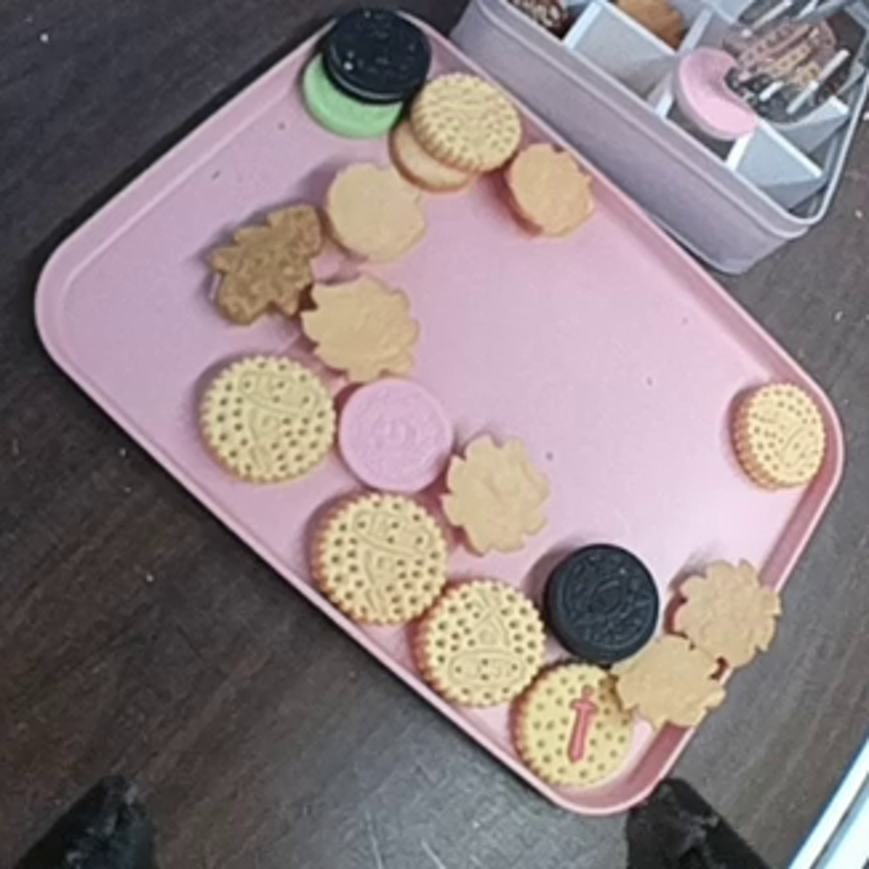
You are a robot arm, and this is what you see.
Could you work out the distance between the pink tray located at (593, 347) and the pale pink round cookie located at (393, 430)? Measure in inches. Around 3.8 inches, point to point.
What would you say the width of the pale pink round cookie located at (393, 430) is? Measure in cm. Close to 4.3 centimetres.
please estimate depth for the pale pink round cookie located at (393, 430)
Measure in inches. About 13.1 inches.
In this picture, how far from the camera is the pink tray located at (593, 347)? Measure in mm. Around 369 millimetres.
